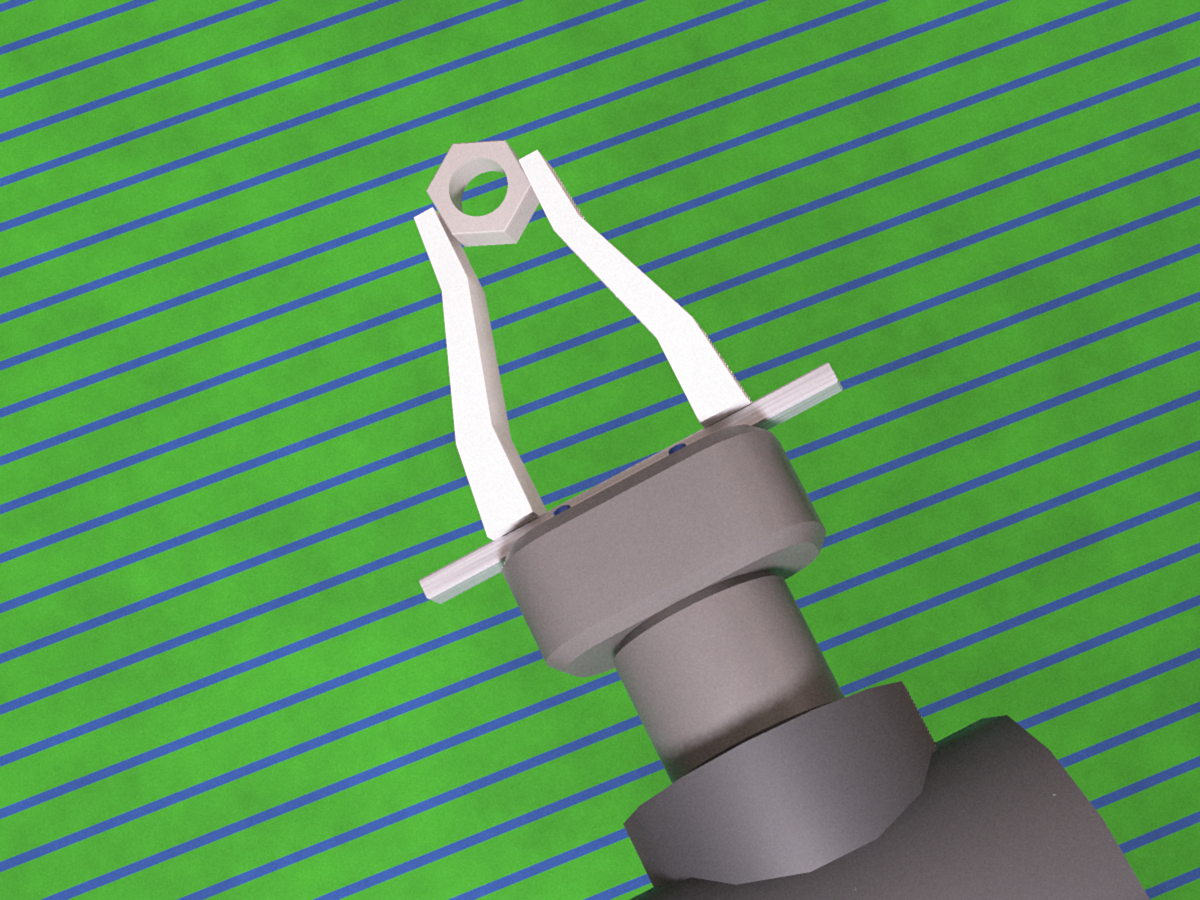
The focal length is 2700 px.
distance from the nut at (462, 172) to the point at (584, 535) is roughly 115 mm
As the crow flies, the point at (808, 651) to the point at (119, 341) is 1141 mm.
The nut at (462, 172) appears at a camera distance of 742 mm.
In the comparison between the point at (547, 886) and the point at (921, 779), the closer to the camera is the point at (921, 779).
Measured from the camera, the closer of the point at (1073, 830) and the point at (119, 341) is the point at (1073, 830).
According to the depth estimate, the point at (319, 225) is 1794 mm from the camera.
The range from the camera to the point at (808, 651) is 690 mm.
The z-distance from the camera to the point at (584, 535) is 692 mm.
